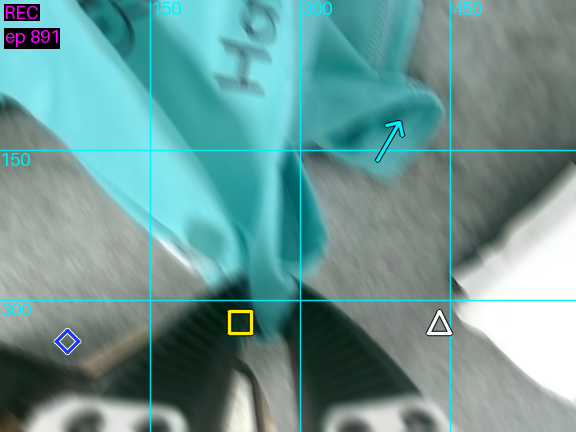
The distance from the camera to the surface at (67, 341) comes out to 25.7 cm.
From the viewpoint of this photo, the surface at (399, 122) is 20.3 cm away.
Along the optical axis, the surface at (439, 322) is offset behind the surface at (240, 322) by 14.7 cm.
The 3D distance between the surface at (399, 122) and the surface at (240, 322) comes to 13.5 cm.
